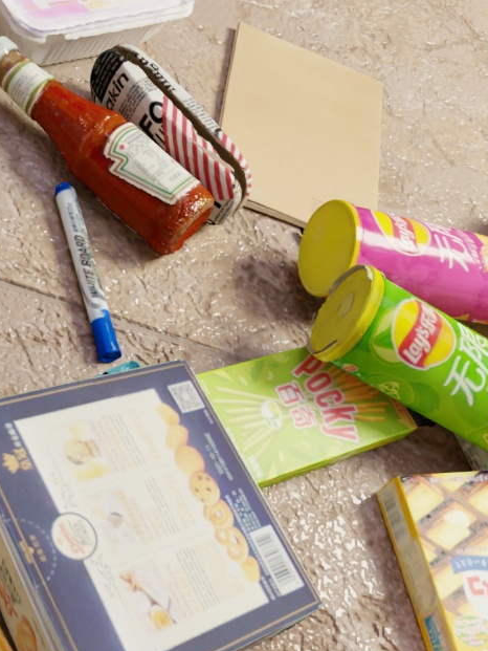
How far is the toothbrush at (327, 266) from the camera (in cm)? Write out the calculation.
Edge pixels: (347, 203), (412, 421)
Physical span parallel to the image plane ≈ 17.5 cm
Apparent span = √((412 - 347)² + (421 - 203)²) = 227 px
Focal length ≈ 960 px
Depth = focal length · physical span / apparent span = 960 · 17.5 / 227 = 74.0 cm
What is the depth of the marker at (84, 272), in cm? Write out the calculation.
Edge pixels: (62, 182), (112, 362)
Physical span parallel to the image plane ≈ 13.2 cm
Apparent span = √((112 - 62)² + (362 - 182)²) = 187 px
Depth = focal length · physical span / apparent span = 960 · 13.2 / 187 = 67.8 cm
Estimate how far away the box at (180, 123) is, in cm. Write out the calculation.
Edge pixels: (99, 54), (242, 205)
Physical span parallel to the image plane ≈ 15.9 cm
Apparent span = √((242 - 99)² + (205 - 54)²) = 208 px
Depth = focal length · physical span / apparent span = 960 · 15.9 / 208 = 73.4 cm
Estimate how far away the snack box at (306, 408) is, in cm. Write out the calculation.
Edge pixels: (245, 464), (405, 407)
Physical span parallel to the image plane ≈ 11.9 cm
Apparent span = √((405 - 245)² + (464 - 407)²) = 170 px
Depth = focal length · physical span / apparent span = 960 · 11.9 / 170 = 67.2 cm
